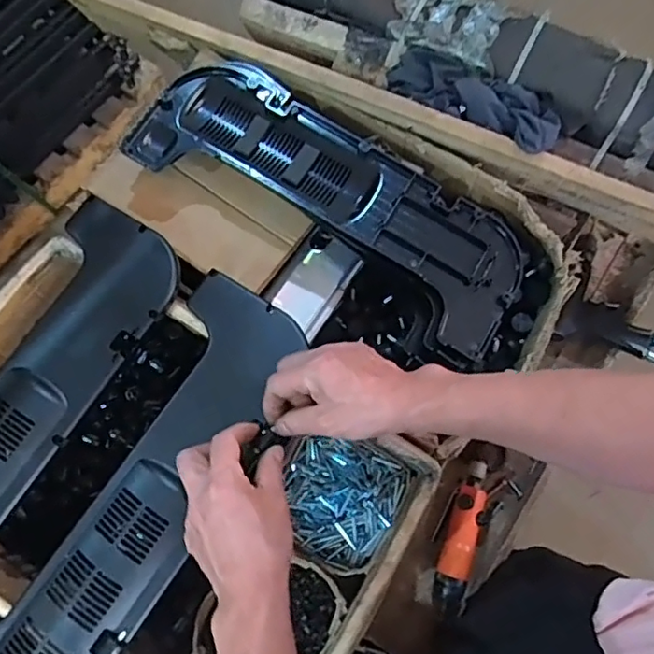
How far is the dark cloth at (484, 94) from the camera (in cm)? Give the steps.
Endpoints: (397, 62), (559, 135)
Actual size ≈ 22.3 cm
Apparent size = √((559 - 397)² + (135 - 62)²) = 178 px
Focal length ≈ 580 px
Distance = focal length × actual size / apparent size = 580 × 22.3 / 178 = 72.7 cm
